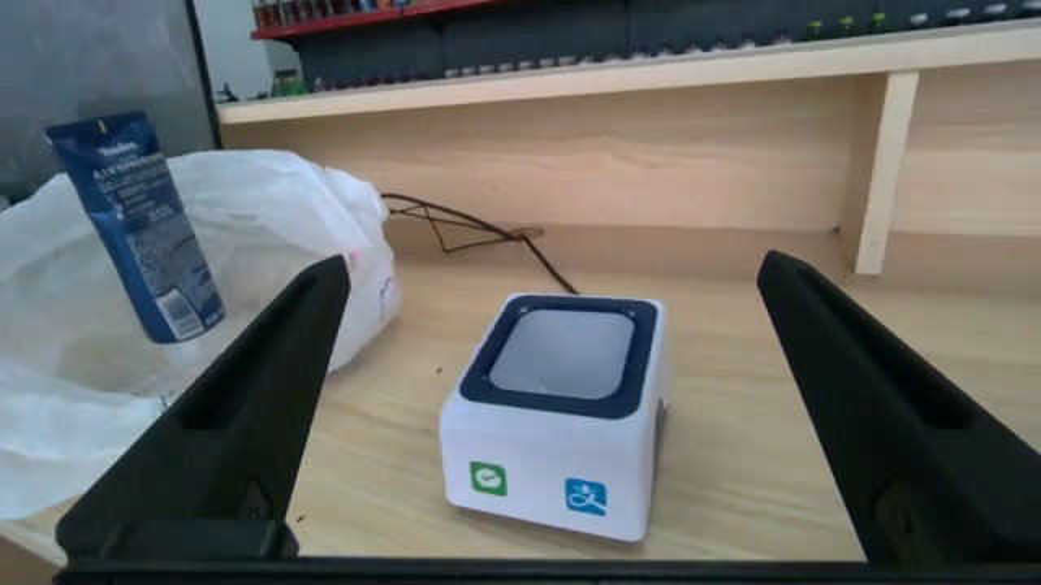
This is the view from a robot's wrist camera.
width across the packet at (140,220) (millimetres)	65
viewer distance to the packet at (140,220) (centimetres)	37
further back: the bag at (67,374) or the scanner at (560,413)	bag
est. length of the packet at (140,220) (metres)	0.16
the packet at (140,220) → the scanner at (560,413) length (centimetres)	33
